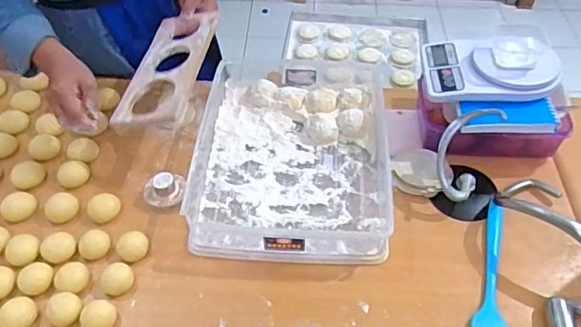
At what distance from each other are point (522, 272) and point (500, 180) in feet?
0.529

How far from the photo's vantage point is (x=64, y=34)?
2.791 ft

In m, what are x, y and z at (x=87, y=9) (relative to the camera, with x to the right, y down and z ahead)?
(-0.344, -0.262, 0.864)

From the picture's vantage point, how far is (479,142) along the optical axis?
2.629 feet

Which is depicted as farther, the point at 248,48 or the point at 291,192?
the point at 248,48

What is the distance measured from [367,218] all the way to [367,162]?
10.5 centimetres

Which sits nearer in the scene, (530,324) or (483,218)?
(530,324)

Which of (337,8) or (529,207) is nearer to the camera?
(529,207)

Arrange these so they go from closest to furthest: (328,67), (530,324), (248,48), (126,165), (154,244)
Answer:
(530,324), (154,244), (126,165), (328,67), (248,48)

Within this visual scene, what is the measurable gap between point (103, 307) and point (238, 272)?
17.2 cm

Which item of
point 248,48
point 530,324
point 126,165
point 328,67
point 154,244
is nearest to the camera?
point 530,324

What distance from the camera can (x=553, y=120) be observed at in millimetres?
698

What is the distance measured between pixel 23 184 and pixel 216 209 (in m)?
0.300

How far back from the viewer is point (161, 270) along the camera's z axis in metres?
0.677

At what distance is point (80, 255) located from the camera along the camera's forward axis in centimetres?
69.0

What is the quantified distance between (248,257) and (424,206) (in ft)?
0.882

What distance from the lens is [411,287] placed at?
66.1cm

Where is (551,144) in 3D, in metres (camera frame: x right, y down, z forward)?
(0.402, -0.030, 0.779)

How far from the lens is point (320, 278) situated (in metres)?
0.673

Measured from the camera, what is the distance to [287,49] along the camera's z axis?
1.405 meters

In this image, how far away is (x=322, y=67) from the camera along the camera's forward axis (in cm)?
129.8

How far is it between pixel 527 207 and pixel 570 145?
0.214 m

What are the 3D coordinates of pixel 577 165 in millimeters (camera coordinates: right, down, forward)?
(455, 3, 800)
